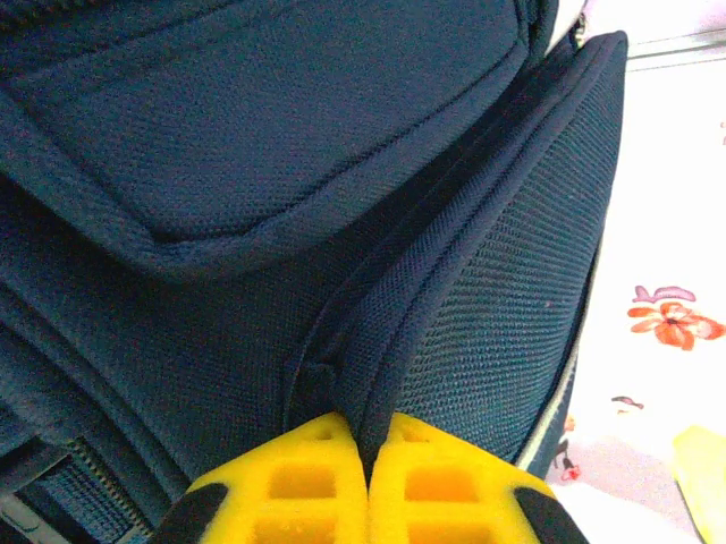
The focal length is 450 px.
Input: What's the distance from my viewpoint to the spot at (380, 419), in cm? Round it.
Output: 8
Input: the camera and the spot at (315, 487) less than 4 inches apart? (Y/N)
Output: Y
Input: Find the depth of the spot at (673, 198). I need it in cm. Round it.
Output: 61
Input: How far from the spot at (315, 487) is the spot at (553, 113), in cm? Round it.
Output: 11
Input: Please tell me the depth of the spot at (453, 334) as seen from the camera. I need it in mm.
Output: 107
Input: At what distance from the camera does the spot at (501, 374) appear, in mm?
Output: 129
